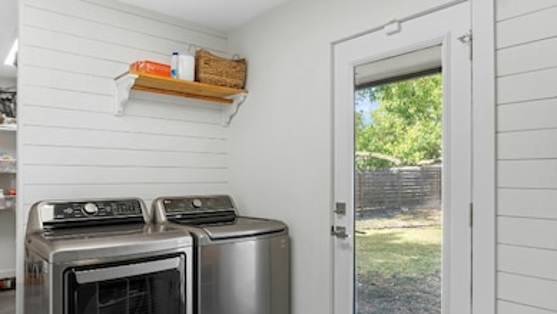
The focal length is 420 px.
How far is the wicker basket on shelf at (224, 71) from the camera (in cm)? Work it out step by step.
Opposite edges: (195, 64), (247, 76)
Physical size ≈ 39.0 cm
Apparent size = √((247 - 195)² + (76 - 64)²) = 53 px
Depth = focal length × physical size / apparent size = 420 × 39.0 / 53 = 309.1 cm
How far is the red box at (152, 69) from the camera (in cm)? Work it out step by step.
Opposite edges: (129, 65), (171, 70)
Physical size ≈ 27.3 cm
Apparent size = √((171 - 129)² + (70 - 65)²) = 42 px
Depth = focal length × physical size / apparent size = 420 × 27.3 / 42 = 273.0 cm
